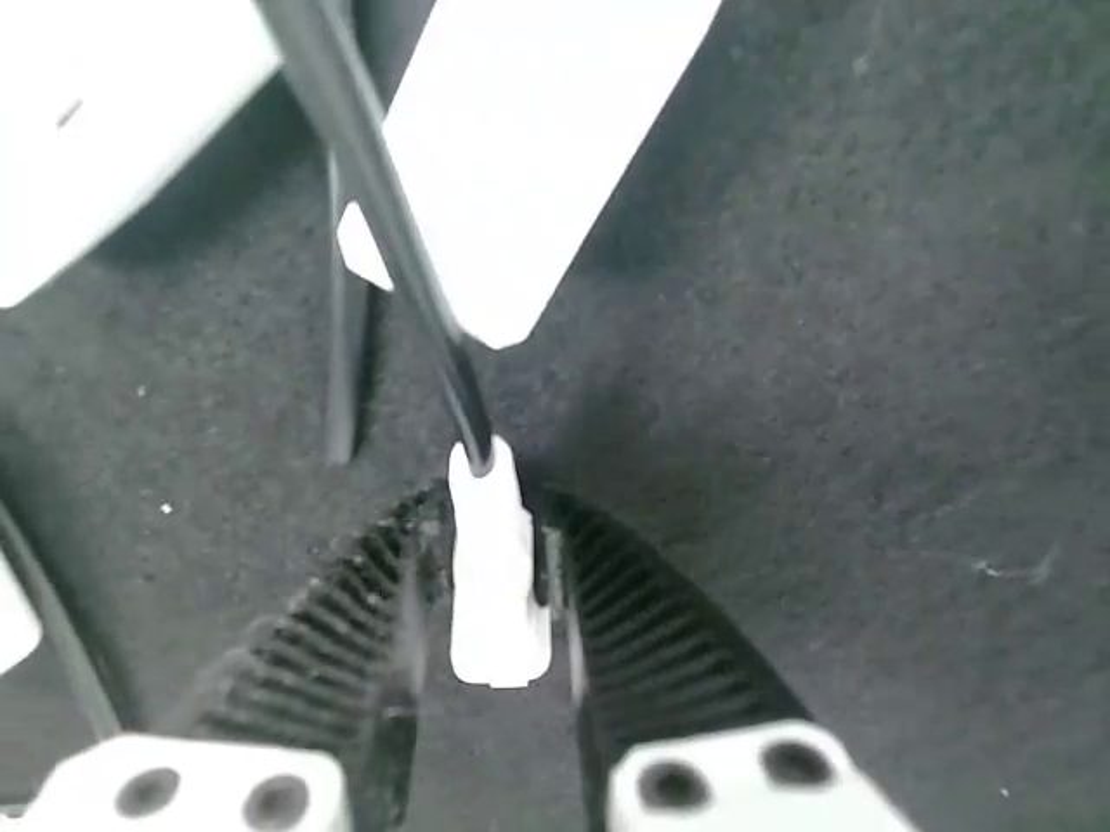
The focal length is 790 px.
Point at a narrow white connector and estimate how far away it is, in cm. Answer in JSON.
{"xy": [498, 623], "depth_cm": 12.1}
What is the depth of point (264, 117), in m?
0.097
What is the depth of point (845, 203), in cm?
9.6
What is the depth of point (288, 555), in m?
0.130
